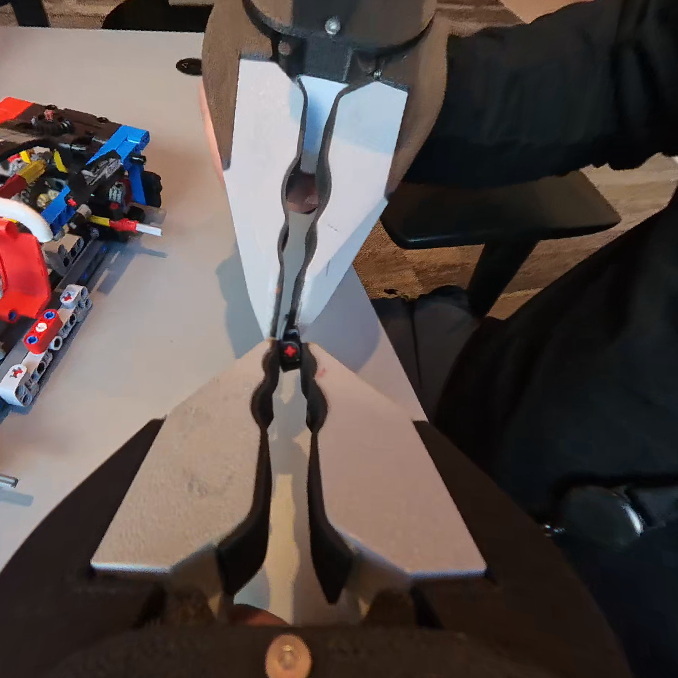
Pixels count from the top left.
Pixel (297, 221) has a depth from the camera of 0.31 m.
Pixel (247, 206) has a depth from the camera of 0.15 m.
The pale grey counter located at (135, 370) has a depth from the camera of 0.20 m.
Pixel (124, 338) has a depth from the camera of 0.21 m.
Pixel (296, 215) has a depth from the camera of 0.31 m.
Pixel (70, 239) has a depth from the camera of 0.22 m.
